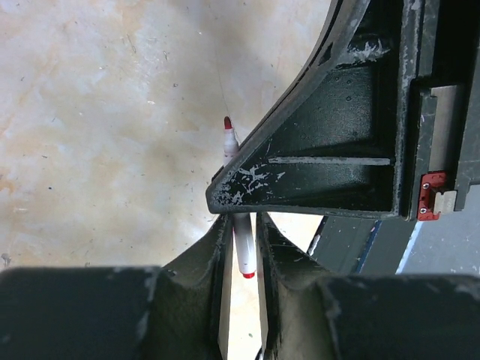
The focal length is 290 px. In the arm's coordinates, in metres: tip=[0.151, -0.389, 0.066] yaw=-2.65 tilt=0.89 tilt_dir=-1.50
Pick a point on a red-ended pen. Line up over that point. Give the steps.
Red-ended pen: pixel (242, 224)
Going straight down, the gripper lands at: (211, 203)
Offset right in the image ~ -0.004 m
Offset up in the image ~ -0.003 m
Image right, in the arm's axes = (cos(yaw), sin(yaw)) = (cos(-2.65), sin(-2.65)) = (-0.882, -0.472)
Image up, in the arm's axes = (-sin(yaw), cos(yaw)) = (0.472, -0.882)
Move = offset right * image right + offset up * image up = -0.004 * (-0.882, -0.472) + (-0.003) * (0.472, -0.882) = (0.002, 0.005) m
New position = tip + move = (0.151, -0.389) + (0.002, 0.005) = (0.153, -0.384) m
Distance to move = sqrt(0.002**2 + 0.005**2) = 0.005 m
Lined up to begin with (within 0.02 m)? 0.005 < 0.02, so yes
